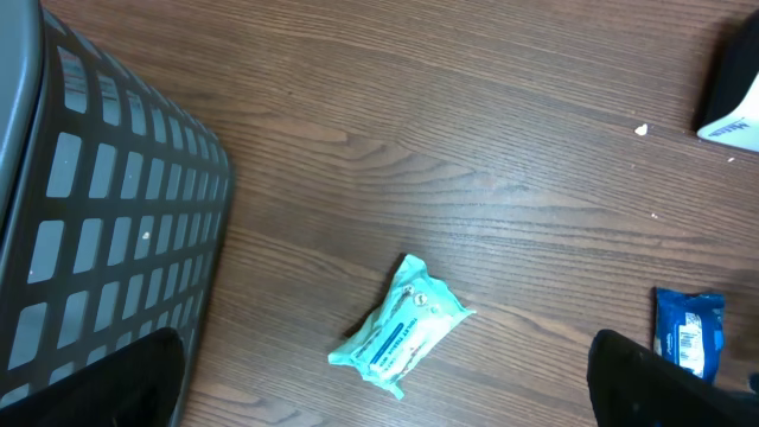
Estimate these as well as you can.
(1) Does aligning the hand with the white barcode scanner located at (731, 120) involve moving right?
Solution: Yes.
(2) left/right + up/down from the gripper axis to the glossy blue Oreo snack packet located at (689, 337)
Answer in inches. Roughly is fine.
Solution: 11 in to the right, 7 in down.
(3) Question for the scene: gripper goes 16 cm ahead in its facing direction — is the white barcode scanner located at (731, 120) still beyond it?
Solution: Yes.
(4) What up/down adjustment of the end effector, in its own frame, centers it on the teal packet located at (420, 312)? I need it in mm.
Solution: 166 mm down.
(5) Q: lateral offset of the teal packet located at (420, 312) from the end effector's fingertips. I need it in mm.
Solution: 36 mm to the right.
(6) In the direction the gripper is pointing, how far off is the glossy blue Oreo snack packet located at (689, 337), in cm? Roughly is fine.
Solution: Approx. 19 cm.
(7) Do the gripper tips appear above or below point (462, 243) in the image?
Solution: Below.
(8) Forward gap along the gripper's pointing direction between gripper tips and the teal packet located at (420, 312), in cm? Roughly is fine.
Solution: Approx. 21 cm.
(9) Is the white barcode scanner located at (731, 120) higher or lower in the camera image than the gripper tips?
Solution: Higher.
